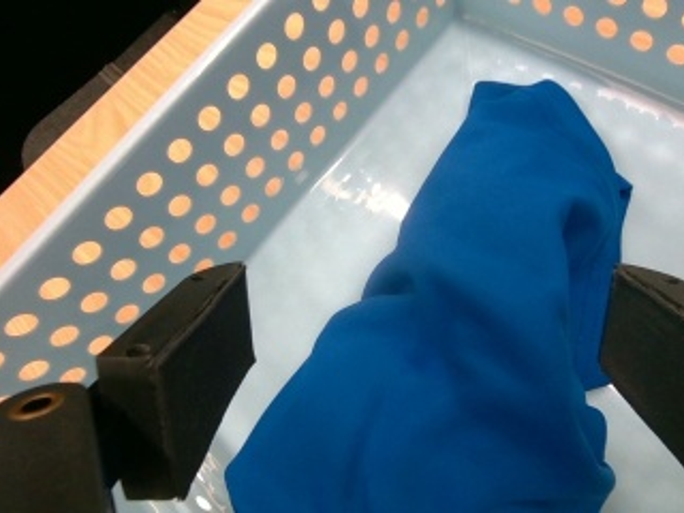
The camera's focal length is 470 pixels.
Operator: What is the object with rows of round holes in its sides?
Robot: A plastic basket
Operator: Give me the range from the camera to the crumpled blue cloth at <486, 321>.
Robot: 120 millimeters
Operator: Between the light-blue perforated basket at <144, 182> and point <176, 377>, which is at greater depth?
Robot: the light-blue perforated basket at <144, 182>
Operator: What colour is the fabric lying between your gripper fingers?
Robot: The fabric is blue.
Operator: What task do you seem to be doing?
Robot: I seem to be picking up or placing a piece of cloth in a basket.
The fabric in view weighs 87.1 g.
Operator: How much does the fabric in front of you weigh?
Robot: 87.1 g
